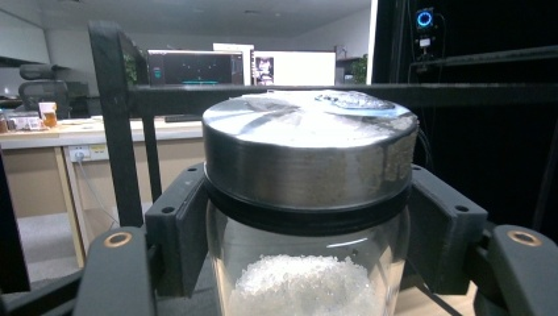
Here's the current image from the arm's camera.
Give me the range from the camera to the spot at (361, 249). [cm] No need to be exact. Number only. 7
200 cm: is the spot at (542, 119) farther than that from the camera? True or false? False
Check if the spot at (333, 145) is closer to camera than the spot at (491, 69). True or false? True
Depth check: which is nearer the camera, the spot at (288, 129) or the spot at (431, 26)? spot at (288, 129)
